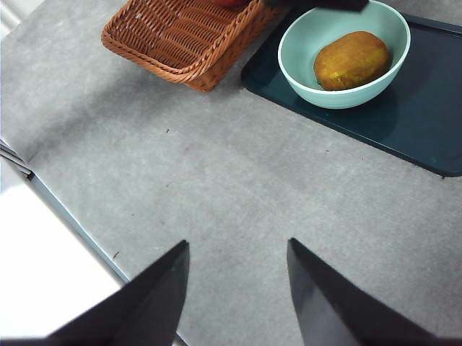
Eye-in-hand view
Do we move right or left to line up with the dark rectangular plate at x=411, y=122? Answer in a sentence.
=> From the hand's current position, the dark rectangular plate at x=411, y=122 is to the right.
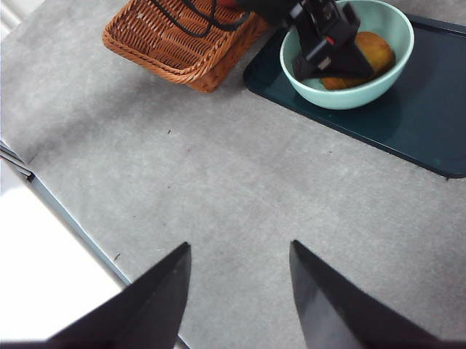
Do we move right or left to line up with the mint-green bowl at x=381, y=18? Answer in a sentence.
=> From the hand's current position, the mint-green bowl at x=381, y=18 is to the right.
